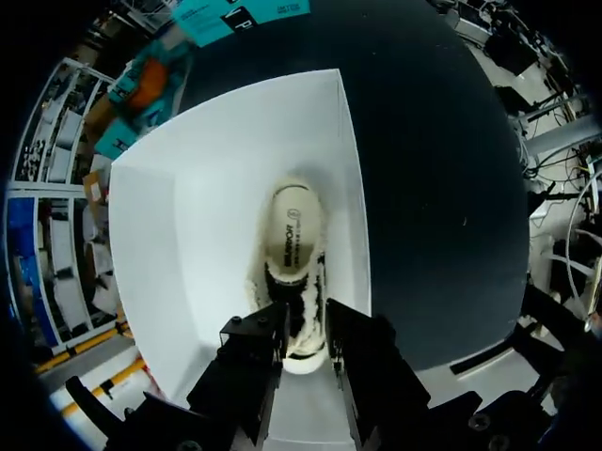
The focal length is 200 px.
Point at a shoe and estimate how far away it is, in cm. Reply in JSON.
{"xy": [295, 284], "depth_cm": 18.7}
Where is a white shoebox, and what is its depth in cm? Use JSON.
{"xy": [191, 185], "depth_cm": 28.8}
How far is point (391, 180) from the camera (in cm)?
24.5
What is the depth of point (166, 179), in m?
0.274
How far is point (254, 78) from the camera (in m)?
0.267
